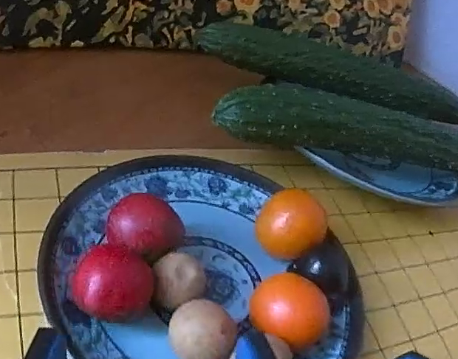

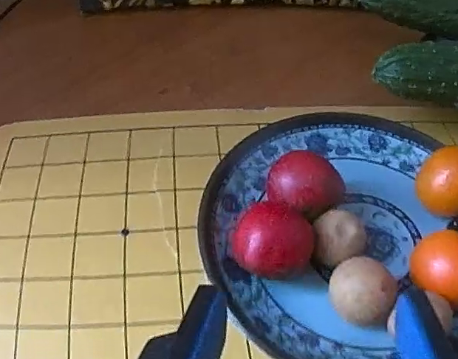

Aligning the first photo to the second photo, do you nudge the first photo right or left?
right
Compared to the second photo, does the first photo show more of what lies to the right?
yes
